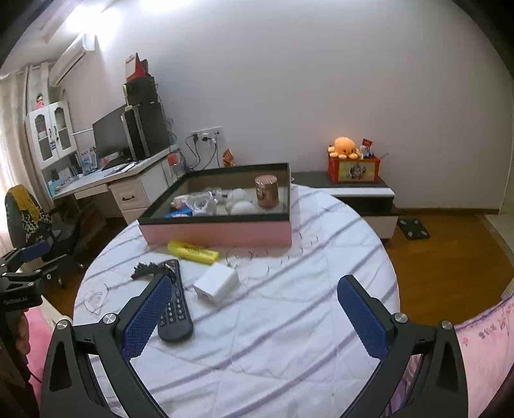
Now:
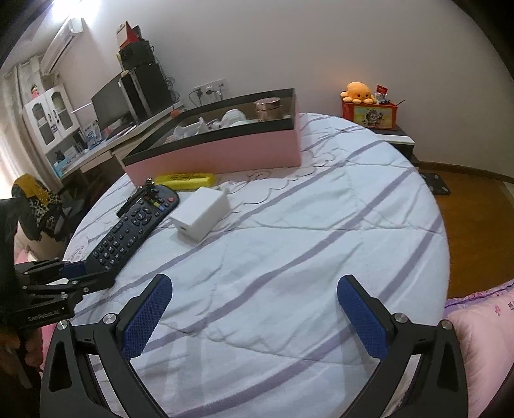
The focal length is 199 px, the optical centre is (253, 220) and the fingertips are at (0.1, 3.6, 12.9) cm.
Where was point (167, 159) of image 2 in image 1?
[178, 230]
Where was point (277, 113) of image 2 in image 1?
[273, 190]
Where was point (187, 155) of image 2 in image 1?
[196, 229]
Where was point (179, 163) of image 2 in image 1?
[189, 234]
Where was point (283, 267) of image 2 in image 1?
[279, 326]
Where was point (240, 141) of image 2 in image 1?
[244, 225]
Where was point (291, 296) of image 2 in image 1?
[285, 345]
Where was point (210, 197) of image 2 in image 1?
[224, 273]
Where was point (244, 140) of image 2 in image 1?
[248, 225]
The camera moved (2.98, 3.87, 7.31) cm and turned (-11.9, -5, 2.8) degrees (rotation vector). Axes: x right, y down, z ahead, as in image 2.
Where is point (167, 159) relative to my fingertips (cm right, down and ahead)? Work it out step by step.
Same point in image 1: (178, 230)
Lens distortion: too large to triangulate
Depth ≈ 25.1 cm
Right of the camera ≈ -12.0 cm
Down from the camera ≈ -8.5 cm
From the fingertips = (right, down, depth) - fingertips = (-12.0, -8.5, 25.1) - (0.1, 3.6, 12.9) = (-12.1, -12.1, 12.2) cm
Between the fingers? no
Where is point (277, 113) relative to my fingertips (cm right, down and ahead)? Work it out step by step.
Same point in image 1: (273, 190)
Lens distortion: too large to triangulate
Depth ≈ 29.0 cm
Right of the camera ≈ 3.9 cm
Down from the camera ≈ -17.5 cm
From the fingertips = (right, down, depth) - fingertips = (3.9, -17.5, 29.0) - (0.1, 3.6, 12.9) = (3.8, -21.1, 16.1) cm
Between the fingers? no
